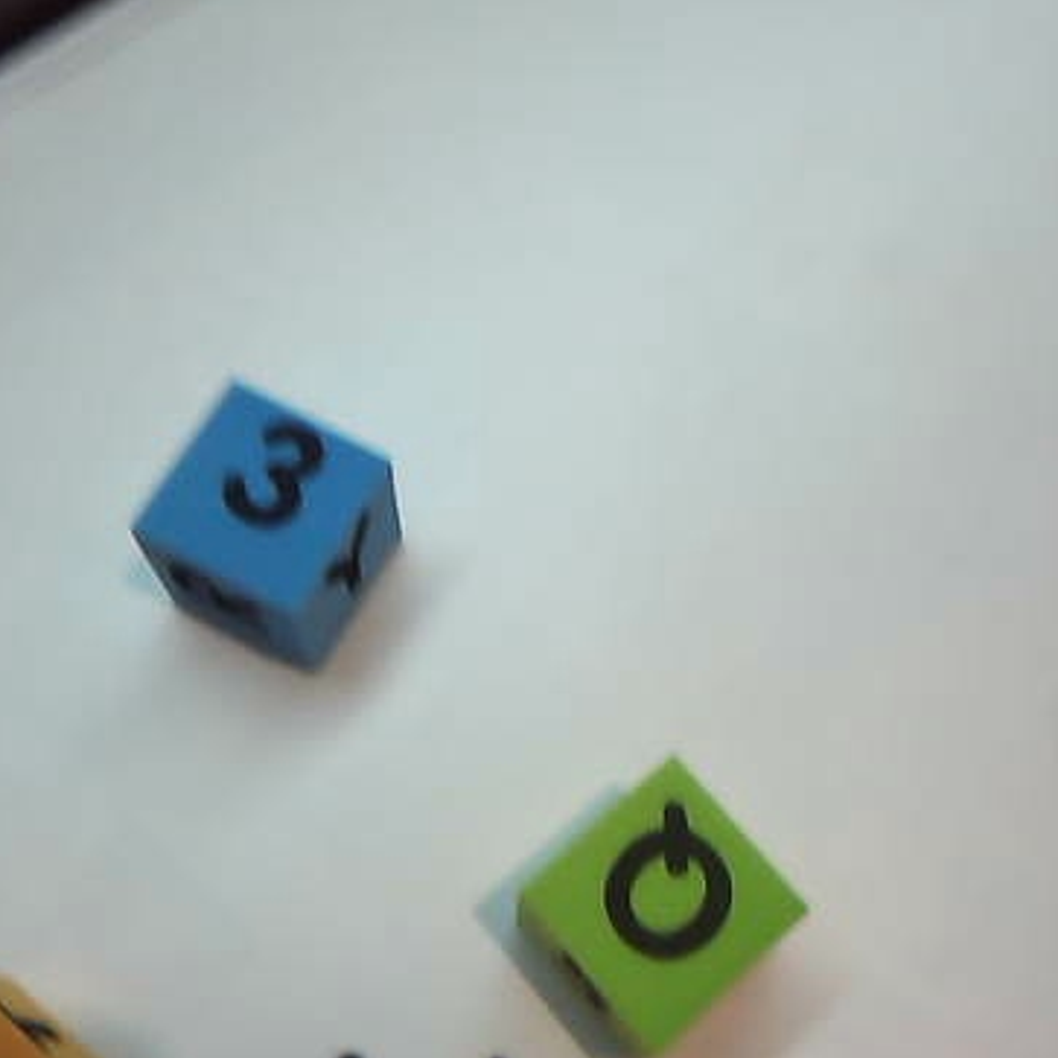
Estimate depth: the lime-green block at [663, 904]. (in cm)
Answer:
31.8 centimetres.
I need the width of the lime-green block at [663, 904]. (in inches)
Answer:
2.1 inches.
